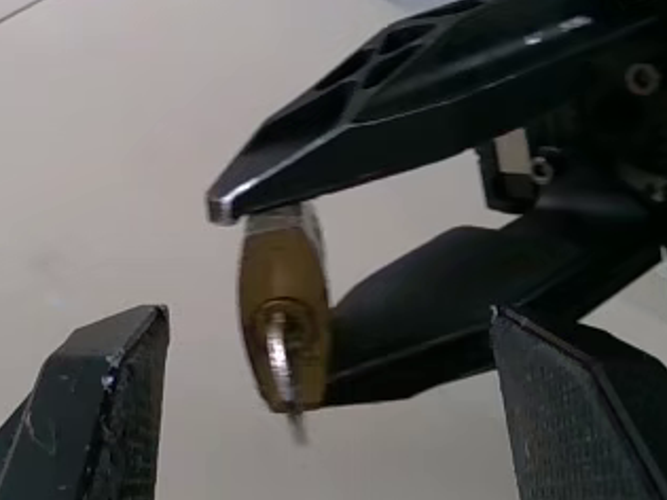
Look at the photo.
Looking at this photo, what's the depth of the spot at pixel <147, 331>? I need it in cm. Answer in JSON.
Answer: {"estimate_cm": 9.9}
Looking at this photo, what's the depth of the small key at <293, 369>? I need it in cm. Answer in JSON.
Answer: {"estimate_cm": 10.3}
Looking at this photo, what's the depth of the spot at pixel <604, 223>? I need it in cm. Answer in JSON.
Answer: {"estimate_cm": 14.3}
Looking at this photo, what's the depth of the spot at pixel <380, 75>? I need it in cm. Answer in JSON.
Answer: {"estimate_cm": 11.4}
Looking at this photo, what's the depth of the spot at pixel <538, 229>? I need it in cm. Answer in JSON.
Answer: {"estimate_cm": 14.5}
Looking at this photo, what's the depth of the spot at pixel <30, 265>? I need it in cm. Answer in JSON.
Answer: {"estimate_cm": 25.5}
